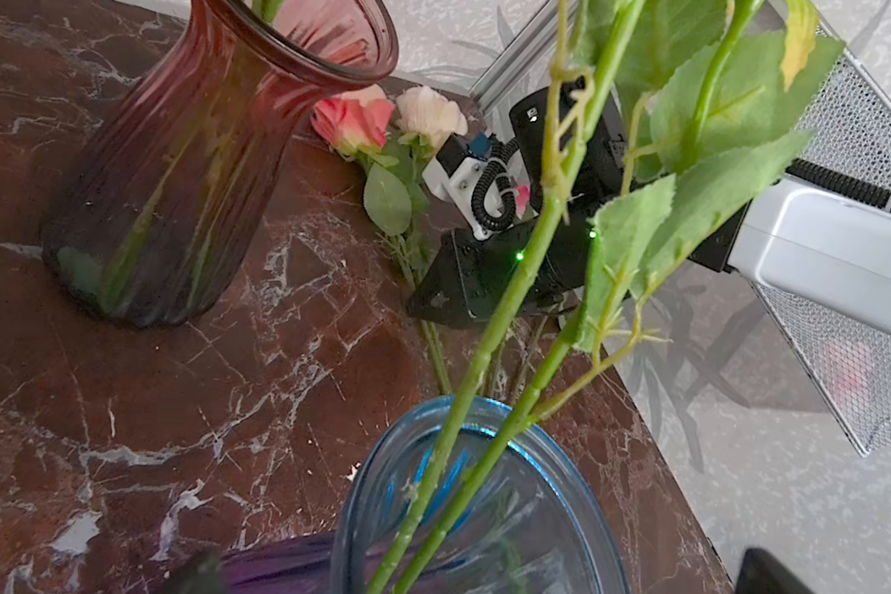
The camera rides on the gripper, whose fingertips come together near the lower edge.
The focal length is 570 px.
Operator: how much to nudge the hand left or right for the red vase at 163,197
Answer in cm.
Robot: 16.0 cm left
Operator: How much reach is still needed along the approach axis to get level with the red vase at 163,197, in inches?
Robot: About 8.2 in
